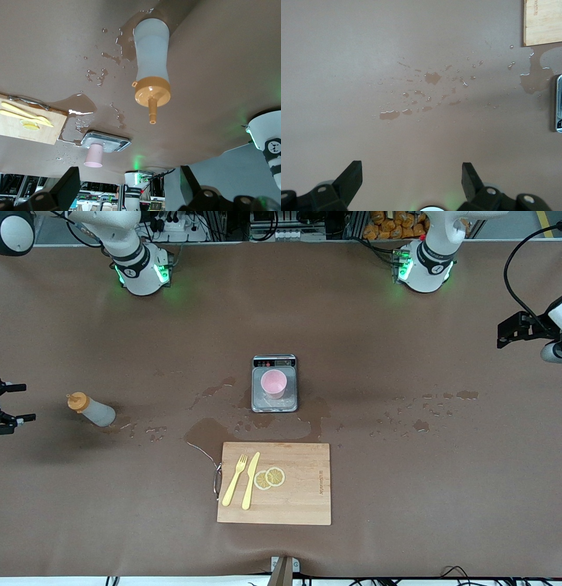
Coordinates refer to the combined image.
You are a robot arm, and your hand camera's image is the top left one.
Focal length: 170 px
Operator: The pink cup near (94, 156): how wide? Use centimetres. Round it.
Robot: 6 cm
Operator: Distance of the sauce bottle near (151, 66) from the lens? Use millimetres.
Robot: 252 mm
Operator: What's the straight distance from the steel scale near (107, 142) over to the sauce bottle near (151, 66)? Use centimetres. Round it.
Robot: 55 cm
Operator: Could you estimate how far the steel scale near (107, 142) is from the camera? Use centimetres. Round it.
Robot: 73 cm
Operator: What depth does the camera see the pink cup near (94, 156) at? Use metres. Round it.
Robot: 0.70 m
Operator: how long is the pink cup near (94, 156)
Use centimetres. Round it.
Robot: 10 cm
